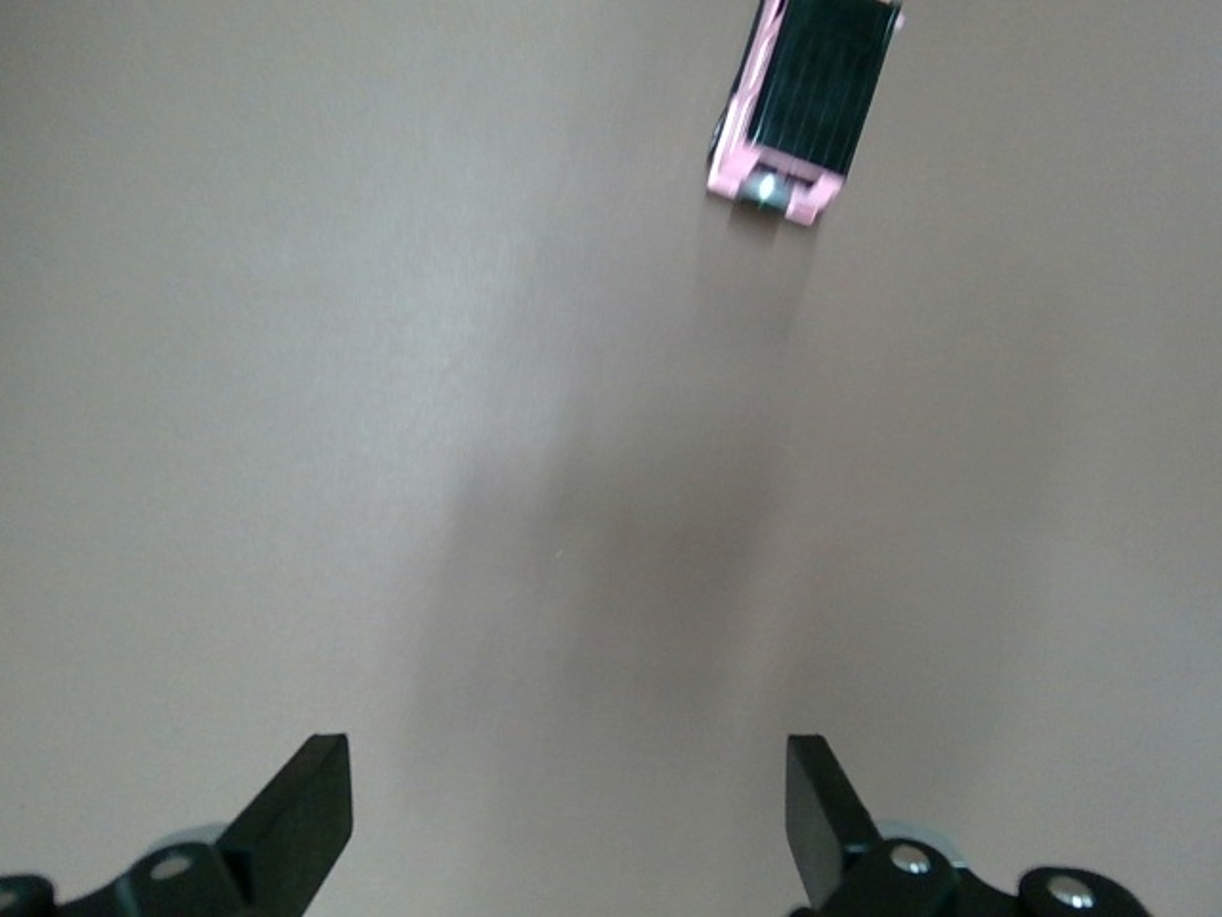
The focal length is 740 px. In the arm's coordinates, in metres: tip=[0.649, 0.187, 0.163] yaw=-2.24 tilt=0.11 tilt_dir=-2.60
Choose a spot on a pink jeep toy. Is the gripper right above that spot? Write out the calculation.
Pink jeep toy: at (802, 107)
Spot straight below the gripper: (556, 562)
Gap right in the picture ≈ 0.086 m
Gap up in the picture ≈ 0.169 m
Picture right, in the arm's axes = (cos(yaw), sin(yaw)) = (cos(-2.24), sin(-2.24)) = (-0.620, -0.784)
Picture up, in the arm's axes = (-sin(yaw), cos(yaw)) = (0.784, -0.620)
Move = gap right × picture right + gap up × picture up = 0.086 × (-0.620, -0.784) + 0.169 × (0.784, -0.620) = (0.079, -0.172) m
New position = tip + move = (0.649, 0.187) + (0.079, -0.172) = (0.728, 0.015) m
Length of the move = √(0.079² + (-0.172)²) = 0.189 m
Lined up (within 0.02 m)? 0.189 ≥ 0.02, so no
